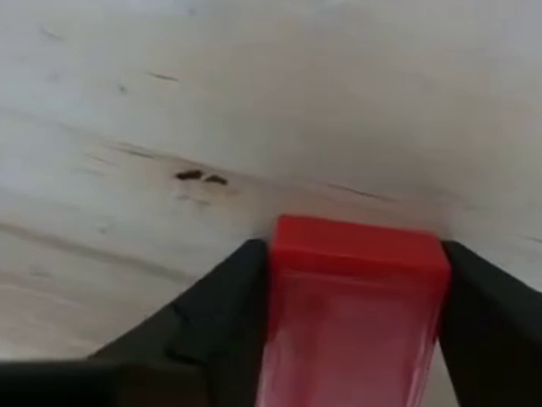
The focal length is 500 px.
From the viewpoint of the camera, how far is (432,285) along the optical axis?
0.089 m

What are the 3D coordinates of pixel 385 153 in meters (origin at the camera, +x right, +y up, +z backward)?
(0.022, 0.009, -0.093)

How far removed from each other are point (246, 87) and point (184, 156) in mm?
18

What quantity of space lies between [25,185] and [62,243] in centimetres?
1.4

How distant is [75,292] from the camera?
0.112m

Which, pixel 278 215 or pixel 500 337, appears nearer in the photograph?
pixel 500 337

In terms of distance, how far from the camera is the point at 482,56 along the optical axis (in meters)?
0.084

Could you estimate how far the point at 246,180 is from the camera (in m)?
0.098

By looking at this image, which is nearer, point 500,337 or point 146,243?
point 500,337

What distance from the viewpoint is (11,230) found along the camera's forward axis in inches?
4.21

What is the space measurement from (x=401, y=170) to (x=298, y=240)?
24 mm

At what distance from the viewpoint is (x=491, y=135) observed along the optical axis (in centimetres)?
9.0

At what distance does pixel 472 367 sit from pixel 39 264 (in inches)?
3.45

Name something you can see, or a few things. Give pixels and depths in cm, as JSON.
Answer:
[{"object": "red block", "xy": [348, 314], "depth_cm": 9.2}]

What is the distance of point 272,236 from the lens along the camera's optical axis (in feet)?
0.306

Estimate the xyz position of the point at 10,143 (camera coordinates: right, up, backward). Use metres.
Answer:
(-0.050, 0.012, -0.099)

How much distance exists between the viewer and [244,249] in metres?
0.099
